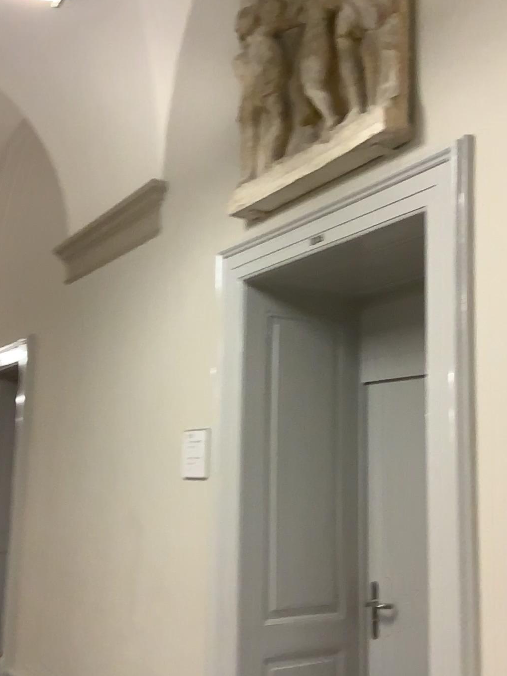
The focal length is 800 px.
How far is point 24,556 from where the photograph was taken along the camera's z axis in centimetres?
447

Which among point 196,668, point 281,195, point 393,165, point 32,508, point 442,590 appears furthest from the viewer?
point 32,508

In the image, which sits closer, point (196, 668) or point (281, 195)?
point (281, 195)

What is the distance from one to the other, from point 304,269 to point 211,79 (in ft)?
4.13

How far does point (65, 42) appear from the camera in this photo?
452 cm

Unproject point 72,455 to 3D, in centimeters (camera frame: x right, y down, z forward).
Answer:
(-106, 69, 465)

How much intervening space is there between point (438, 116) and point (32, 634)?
354cm

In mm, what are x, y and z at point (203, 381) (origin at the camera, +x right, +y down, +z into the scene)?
(-217, 189, 3450)

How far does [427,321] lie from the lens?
7.57 feet

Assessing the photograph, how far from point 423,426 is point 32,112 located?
334 cm

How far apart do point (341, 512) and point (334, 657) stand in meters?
0.59

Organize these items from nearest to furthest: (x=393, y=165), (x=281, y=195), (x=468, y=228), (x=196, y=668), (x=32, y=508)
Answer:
(x=468, y=228)
(x=393, y=165)
(x=281, y=195)
(x=196, y=668)
(x=32, y=508)

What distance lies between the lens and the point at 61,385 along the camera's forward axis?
4685mm

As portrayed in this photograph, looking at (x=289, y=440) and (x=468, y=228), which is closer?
(x=468, y=228)

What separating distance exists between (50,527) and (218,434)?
1694 millimetres

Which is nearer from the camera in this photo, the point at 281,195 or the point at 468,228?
the point at 468,228

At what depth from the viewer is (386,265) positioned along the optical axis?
302cm

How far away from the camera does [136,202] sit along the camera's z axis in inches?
160

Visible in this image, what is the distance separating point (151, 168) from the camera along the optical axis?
4043mm

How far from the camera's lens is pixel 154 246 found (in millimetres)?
4072

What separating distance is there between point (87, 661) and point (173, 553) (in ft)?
3.99

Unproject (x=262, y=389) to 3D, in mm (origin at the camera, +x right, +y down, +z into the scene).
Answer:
(40, 210, 3271)

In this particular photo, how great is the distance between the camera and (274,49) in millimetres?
3111
